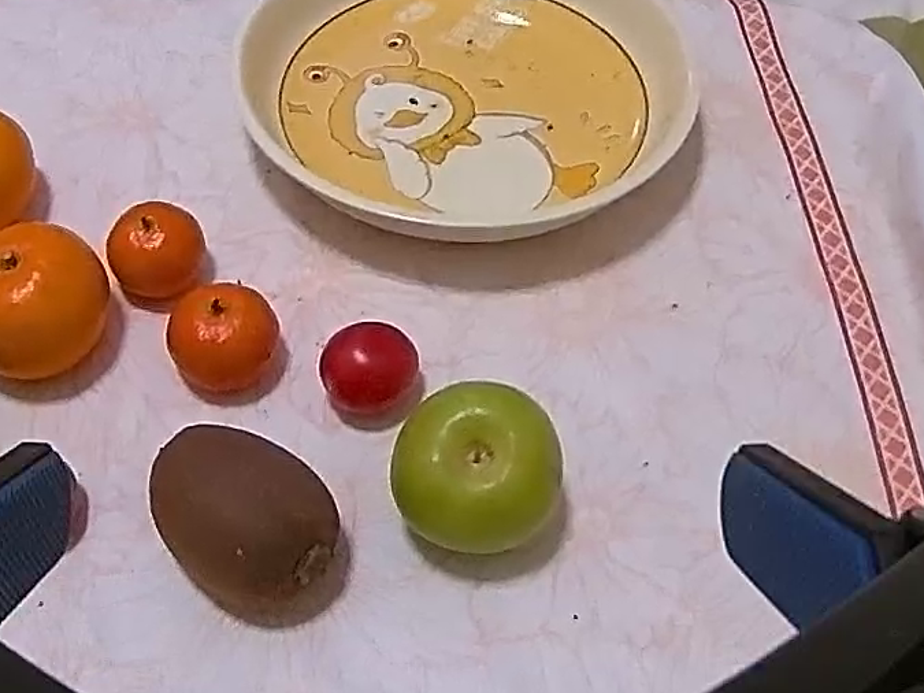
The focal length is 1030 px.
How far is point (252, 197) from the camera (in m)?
0.421
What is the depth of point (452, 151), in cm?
42.7
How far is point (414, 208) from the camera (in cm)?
40.6
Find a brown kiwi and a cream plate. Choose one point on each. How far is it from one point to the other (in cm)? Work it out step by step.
Brown kiwi: pixel (247, 515), depth ≈ 29.0 cm
Cream plate: pixel (452, 82), depth ≈ 45.6 cm
Gap in the image plane ≈ 16.3 cm
Depth gap = 45.6 - 29.0 = 16.6 cm
Distance = √(gap in the image plane² + depth gap²) = √(16.3² + 16.6²) = 23.3 cm
